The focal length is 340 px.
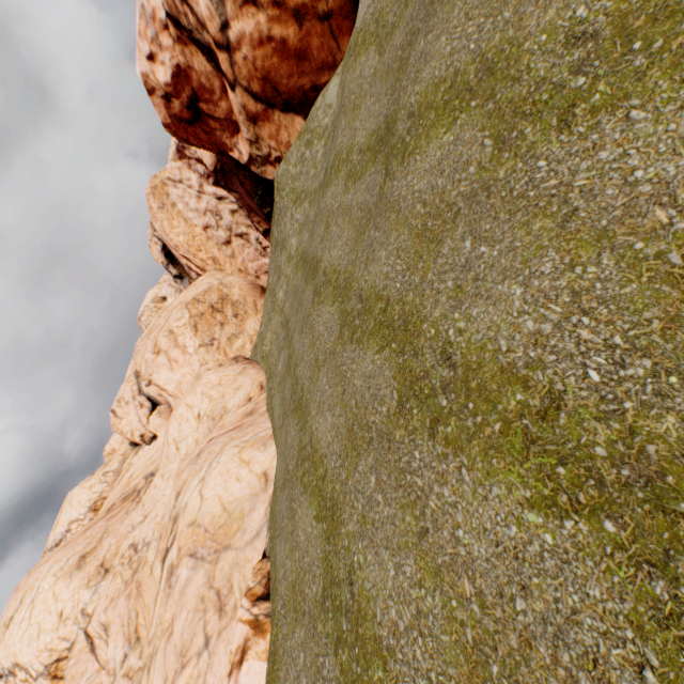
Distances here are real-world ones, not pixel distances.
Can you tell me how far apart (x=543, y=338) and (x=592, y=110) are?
6.31 ft

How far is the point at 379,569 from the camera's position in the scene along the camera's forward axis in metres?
3.81

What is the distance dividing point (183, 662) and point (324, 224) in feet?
40.6

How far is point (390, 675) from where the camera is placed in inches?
129

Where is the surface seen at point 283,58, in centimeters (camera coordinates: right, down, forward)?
(-294, -1431, 1725)

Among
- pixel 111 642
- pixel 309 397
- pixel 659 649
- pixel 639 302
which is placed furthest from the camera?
pixel 111 642

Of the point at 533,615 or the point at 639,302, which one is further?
the point at 533,615

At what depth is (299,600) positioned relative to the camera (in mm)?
5621

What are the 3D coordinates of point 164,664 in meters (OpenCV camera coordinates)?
(-4.85, 8.77, 9.31)

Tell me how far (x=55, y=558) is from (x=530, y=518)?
32284mm

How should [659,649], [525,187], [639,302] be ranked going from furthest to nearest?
[525,187] > [639,302] > [659,649]

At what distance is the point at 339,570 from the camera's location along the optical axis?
4.68m

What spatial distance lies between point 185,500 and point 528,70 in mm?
14275

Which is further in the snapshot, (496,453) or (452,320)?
(452,320)

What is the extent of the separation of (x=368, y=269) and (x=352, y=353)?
158cm

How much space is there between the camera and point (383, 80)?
7.77 metres

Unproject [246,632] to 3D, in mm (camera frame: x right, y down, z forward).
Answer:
(-1936, 5873, 6922)

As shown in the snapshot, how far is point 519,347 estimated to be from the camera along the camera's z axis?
285cm

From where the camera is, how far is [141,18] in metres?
20.1

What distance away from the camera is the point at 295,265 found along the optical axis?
18.5m

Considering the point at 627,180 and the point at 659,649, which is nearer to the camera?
the point at 659,649

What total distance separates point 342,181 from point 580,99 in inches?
288

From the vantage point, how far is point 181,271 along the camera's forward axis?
262 feet
